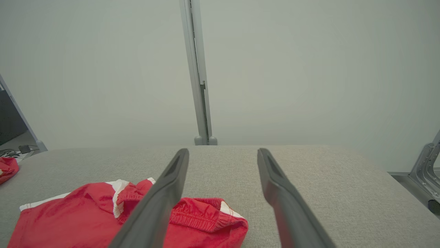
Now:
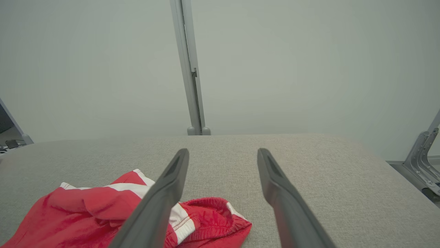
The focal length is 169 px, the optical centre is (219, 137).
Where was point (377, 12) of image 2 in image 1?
[379, 28]
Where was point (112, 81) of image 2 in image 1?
[125, 92]
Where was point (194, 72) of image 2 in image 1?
[202, 85]
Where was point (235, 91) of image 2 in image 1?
[241, 102]
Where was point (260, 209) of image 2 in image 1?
[267, 219]
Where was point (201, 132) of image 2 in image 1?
[208, 141]
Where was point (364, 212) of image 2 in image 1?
[366, 223]
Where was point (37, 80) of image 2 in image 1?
[54, 90]
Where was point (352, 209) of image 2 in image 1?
[354, 220]
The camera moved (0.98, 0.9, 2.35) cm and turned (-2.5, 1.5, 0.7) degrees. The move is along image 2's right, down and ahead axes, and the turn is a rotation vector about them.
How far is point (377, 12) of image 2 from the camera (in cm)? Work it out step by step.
Same point in image 1: (379, 28)
Lens distortion: too large to triangulate
Depth ≈ 51.4 cm
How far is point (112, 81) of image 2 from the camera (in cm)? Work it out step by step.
Same point in image 1: (125, 92)
Lens distortion: small
Corrected for the turn = (125, 92) rotated by (2.5, -1.5, -0.7) degrees = (117, 84)
Disparity in x = 117 - 112 = 5 px, too small to triangulate
Depth ≈ 72.9 cm
